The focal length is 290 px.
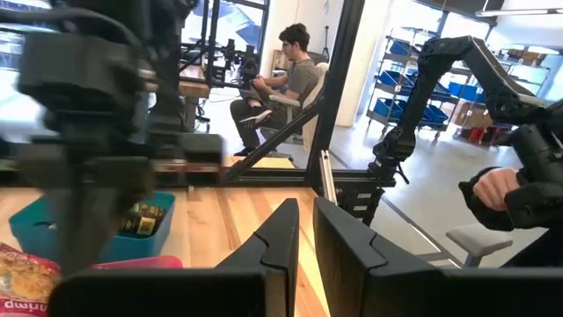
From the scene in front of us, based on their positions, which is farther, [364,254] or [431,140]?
[431,140]

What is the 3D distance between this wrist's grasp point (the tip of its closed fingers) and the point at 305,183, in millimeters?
655

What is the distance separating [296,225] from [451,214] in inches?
125.54

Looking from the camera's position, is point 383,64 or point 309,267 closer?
point 309,267

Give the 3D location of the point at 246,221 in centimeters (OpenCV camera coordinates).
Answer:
(-7.4, 12.1, 57.6)

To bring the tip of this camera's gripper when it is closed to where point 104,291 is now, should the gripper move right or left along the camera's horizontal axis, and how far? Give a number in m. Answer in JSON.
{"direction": "left", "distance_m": 0.032}

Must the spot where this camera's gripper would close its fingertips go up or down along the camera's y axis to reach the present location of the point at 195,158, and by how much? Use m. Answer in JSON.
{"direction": "up", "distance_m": 0.022}

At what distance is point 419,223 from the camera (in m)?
2.518

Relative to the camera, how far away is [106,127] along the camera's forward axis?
0.644ft

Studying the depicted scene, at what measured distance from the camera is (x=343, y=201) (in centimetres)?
81.8

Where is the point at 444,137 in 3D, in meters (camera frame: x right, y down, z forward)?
(3.026, -0.440, 5.312)

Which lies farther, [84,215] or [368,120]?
[368,120]

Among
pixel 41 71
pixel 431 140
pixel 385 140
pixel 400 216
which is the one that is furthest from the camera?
pixel 431 140

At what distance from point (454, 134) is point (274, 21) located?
12.310 ft

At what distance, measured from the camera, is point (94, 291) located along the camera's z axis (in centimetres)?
3.5

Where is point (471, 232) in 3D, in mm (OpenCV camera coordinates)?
(502, 188, 751)

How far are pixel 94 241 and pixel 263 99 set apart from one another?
7.010 ft

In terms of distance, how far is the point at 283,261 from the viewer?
0.199ft

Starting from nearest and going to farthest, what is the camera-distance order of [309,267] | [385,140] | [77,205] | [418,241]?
[77,205], [309,267], [385,140], [418,241]

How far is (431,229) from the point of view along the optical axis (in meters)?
2.459

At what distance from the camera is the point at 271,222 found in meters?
0.082

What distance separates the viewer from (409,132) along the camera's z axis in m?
0.780

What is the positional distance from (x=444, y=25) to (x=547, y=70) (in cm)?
163.7

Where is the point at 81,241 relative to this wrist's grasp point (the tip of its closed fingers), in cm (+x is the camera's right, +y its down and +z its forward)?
(-13.6, 3.1, 6.7)

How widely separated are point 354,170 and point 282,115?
55.71 inches

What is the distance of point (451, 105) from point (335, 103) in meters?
5.217

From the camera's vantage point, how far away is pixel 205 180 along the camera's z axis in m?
0.249
